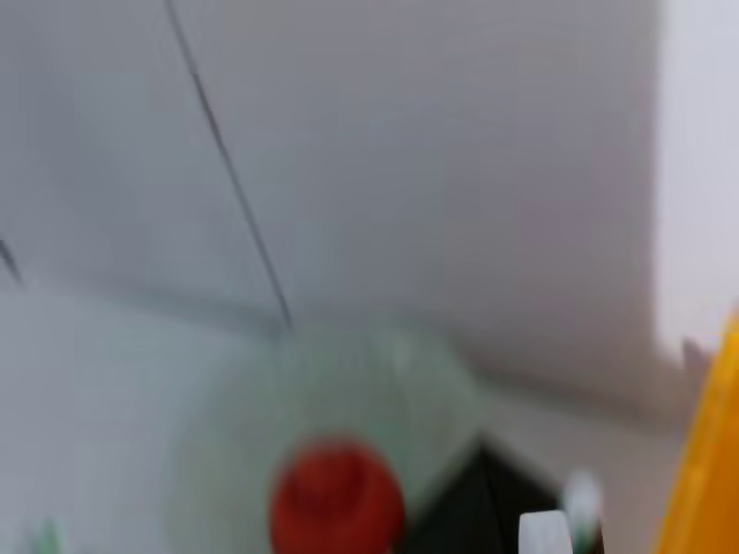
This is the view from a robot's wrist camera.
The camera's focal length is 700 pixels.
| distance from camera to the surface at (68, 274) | 73.3 centimetres |
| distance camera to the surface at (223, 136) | 53.6 centimetres |
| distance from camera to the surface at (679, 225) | 38.5 centimetres |
